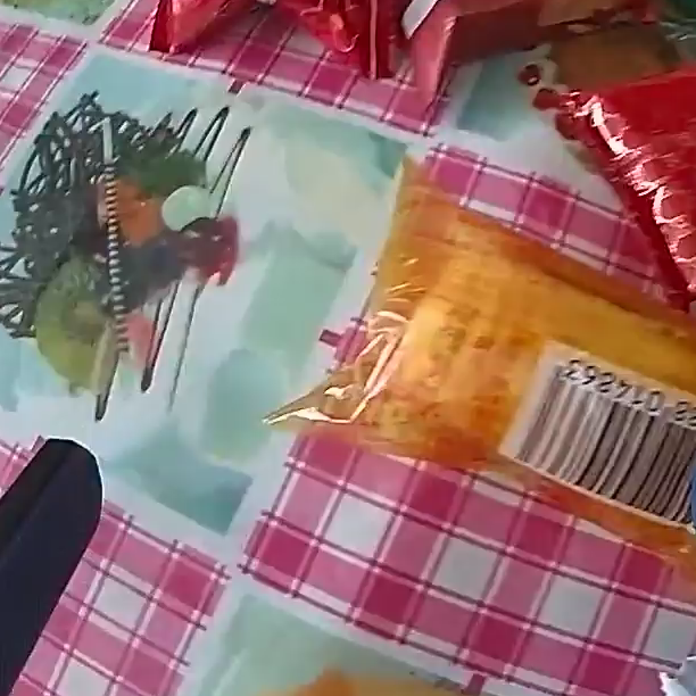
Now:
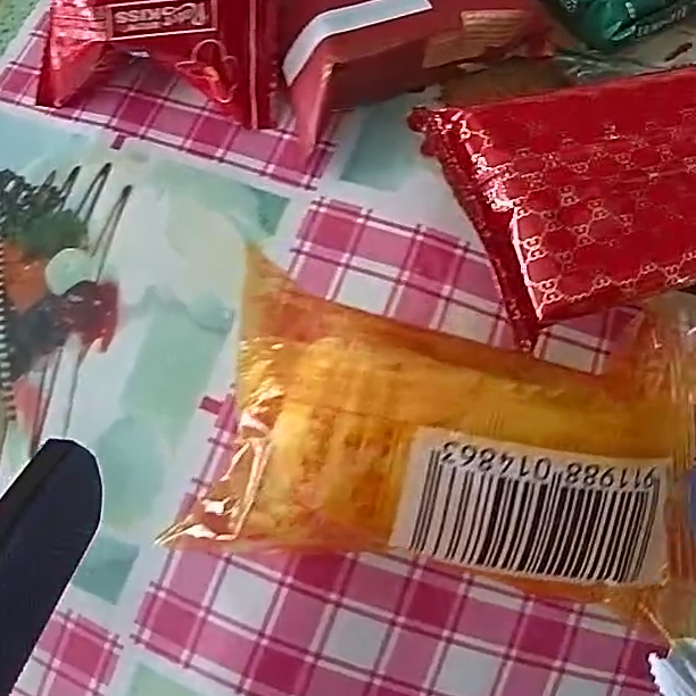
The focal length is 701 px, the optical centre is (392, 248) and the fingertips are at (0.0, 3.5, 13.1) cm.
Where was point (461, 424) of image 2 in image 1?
[586, 346]
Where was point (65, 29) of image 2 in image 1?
out of view
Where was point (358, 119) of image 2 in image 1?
[473, 73]
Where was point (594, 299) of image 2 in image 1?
out of view
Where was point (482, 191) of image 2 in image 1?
[625, 173]
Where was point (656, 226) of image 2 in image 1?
out of view
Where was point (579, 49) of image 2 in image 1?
[679, 16]
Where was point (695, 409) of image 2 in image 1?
out of view
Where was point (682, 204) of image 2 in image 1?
out of view
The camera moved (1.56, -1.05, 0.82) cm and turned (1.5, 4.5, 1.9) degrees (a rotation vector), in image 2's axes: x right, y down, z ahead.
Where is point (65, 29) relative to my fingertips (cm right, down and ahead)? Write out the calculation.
Match in image 1: out of view, so can't triangulate
Depth ~ 16.6 cm
Right of the camera ~ -8.7 cm
Down from the camera ~ -5.9 cm
Offset = (right, down, depth) - fingertips = (-8.7, -5.9, 16.6) - (0.0, 3.5, 13.1) = (-8.7, -9.4, 3.5) cm
Would closing now pinch that exact spot? no
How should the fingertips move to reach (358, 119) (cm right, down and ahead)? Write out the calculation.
Match in image 1: (473, 73)
Lens distortion: small
Without the rotation = (473, 73) rotated by (-1.5, -4.5, -1.9) degrees = (412, 92)
Shift in x = 412 - 358 = 54 px
Pixels from centre = 412 - 392 = 20 px
Depth = (focal length * move right - pixels from centre * move ahead) / shift = (701 * 1.56 - 20 * 0.82) / 54 = (1093.56 - 16.4) / 54 = 1077.16 / 54 = 19.9 cm
Right of the camera = (x - centre x) * depth / focal length = (358 - 392) * 19.9 / 701 = -1.0 cm
Down from the camera = (y - centre y) * depth / focal length = (119 - 248) * 19.9 / 701 = -3.7 cm
Offset = (right, down, depth) - fingertips = (-1.0, -3.7, 19.9) - (0.0, 3.5, 13.1) = (-1.0, -7.2, 6.8) cm
Would closing now pinch that exact spot? no
